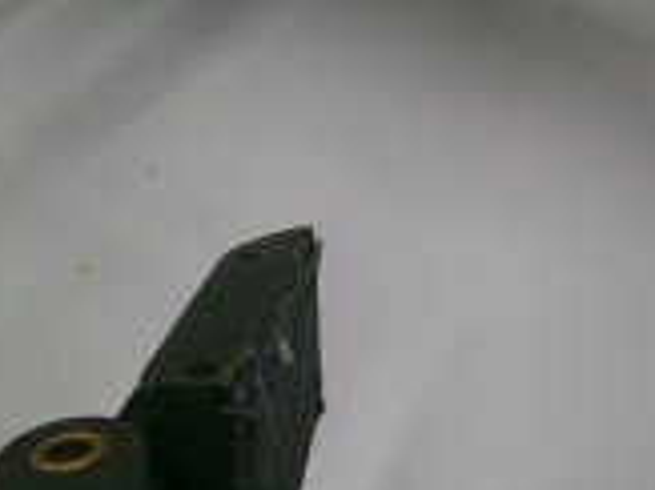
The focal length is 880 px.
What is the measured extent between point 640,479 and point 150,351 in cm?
11.1

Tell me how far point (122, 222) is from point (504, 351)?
0.092m

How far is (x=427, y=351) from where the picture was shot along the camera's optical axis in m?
0.197

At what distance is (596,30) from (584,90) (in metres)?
0.028

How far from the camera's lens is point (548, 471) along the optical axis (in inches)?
7.25

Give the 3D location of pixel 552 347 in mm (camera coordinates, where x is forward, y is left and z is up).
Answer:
(202, -54, -24)

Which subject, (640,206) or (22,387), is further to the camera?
(640,206)

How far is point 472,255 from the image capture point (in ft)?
0.700

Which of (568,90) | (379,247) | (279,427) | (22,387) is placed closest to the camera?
(279,427)

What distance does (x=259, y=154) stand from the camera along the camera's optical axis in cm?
22.1

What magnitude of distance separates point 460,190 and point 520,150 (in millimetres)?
24

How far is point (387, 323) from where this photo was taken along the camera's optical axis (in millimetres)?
199

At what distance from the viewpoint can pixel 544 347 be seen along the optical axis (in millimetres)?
201

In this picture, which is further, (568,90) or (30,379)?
(568,90)

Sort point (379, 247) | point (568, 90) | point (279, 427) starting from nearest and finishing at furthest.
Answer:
1. point (279, 427)
2. point (379, 247)
3. point (568, 90)

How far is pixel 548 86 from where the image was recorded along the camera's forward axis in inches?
9.87

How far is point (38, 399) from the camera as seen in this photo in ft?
0.586

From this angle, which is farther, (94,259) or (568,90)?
(568,90)

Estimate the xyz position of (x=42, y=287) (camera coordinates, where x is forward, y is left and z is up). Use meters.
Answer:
(0.193, 0.059, -0.009)

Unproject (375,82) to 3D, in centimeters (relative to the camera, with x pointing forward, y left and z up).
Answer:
(24.1, -1.4, 4.4)

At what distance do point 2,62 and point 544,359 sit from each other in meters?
0.149

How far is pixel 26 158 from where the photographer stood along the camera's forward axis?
210 mm

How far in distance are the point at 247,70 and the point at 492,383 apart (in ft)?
0.344
